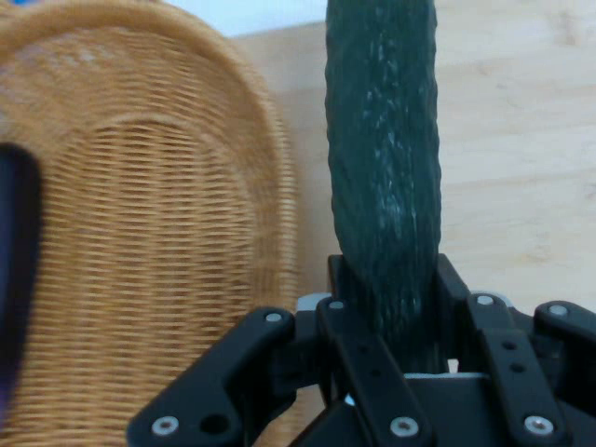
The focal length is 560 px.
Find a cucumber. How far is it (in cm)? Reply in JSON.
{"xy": [384, 167], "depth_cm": 17.3}
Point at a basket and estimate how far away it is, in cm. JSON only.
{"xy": [159, 242], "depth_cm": 34.5}
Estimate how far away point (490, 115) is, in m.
0.321
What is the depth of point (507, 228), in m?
0.307
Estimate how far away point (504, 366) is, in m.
0.110
